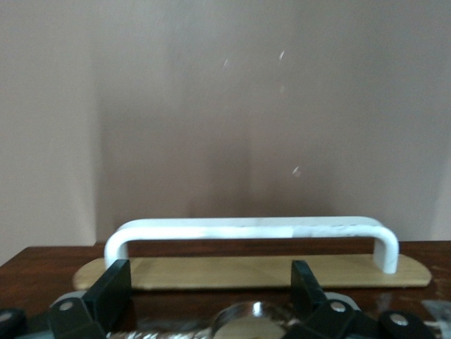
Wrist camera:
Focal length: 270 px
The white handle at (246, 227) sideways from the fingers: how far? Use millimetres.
right 21 millimetres
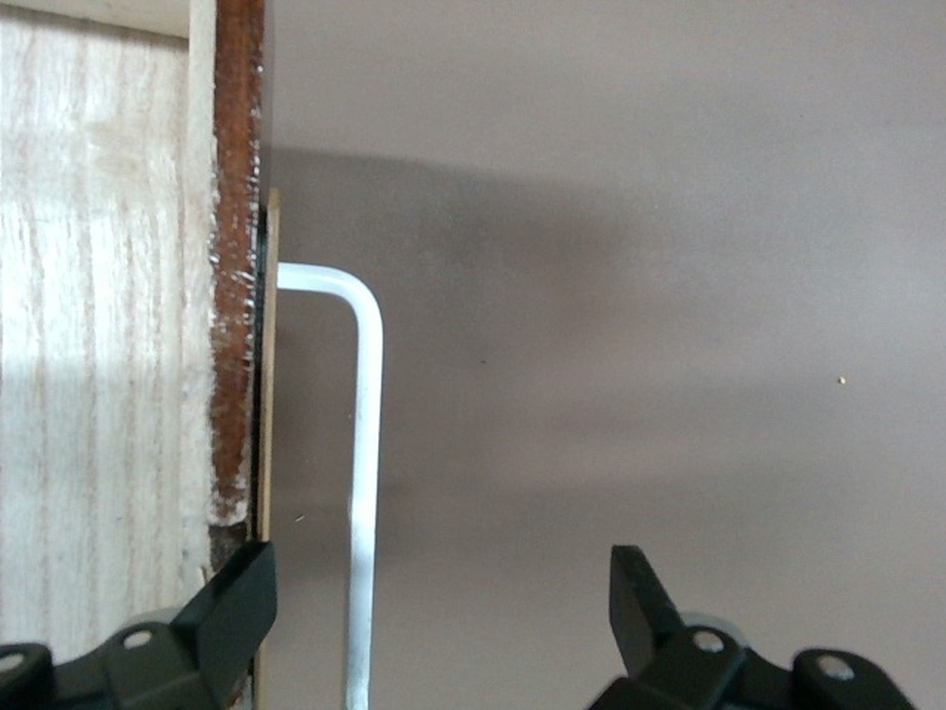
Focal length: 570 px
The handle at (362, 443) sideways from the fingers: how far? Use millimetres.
left 52 millimetres
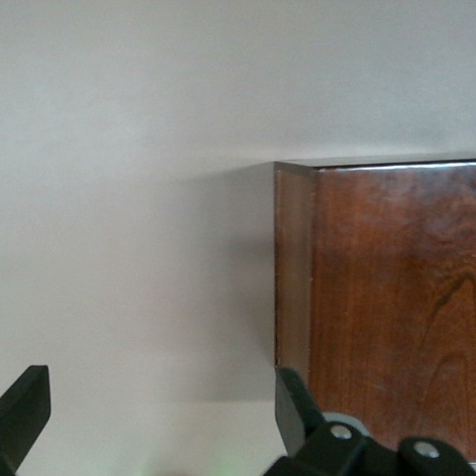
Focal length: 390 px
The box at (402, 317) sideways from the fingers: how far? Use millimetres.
right 236 millimetres
